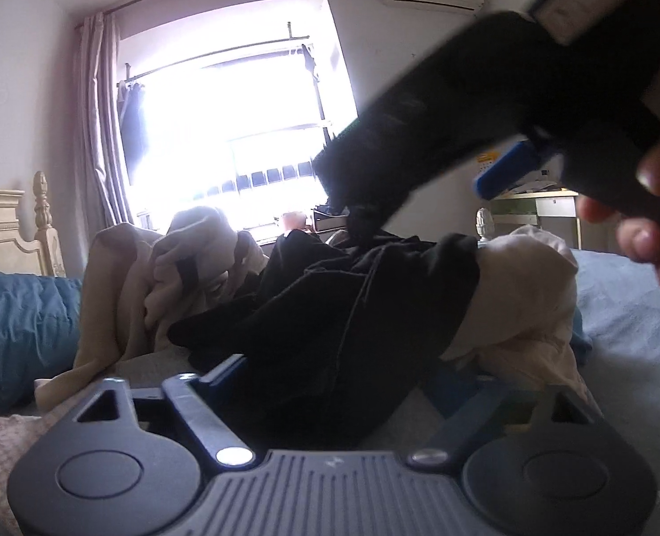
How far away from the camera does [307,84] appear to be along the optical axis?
7.403 ft

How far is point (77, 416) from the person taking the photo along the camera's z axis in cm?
6.1

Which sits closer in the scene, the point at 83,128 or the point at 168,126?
the point at 83,128

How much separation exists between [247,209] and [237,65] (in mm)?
1145

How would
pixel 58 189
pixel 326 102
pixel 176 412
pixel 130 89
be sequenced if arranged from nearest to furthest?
pixel 176 412 → pixel 58 189 → pixel 130 89 → pixel 326 102

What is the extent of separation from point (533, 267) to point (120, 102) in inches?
96.74

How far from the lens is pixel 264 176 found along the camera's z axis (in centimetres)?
228.7

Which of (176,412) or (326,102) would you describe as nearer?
(176,412)

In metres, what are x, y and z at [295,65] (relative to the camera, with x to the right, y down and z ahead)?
(-0.269, -1.567, 2.219)

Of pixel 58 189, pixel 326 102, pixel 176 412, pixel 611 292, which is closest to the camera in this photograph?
pixel 176 412

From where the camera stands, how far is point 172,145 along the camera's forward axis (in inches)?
79.64

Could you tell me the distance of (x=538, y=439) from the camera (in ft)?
0.181

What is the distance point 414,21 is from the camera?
1900 millimetres

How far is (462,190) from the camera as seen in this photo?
81.52 inches

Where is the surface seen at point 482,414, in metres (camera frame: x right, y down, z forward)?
(0.038, 0.036, 0.071)

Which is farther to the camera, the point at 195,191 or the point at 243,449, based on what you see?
the point at 195,191

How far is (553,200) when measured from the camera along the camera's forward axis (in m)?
1.587

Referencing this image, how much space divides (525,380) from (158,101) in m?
2.571

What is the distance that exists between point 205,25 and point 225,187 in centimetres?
121.7

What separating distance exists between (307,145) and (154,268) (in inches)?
86.81

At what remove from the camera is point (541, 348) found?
185 millimetres

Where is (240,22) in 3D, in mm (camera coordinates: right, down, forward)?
(-642, -1752, 1827)

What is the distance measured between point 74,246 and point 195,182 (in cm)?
98.9
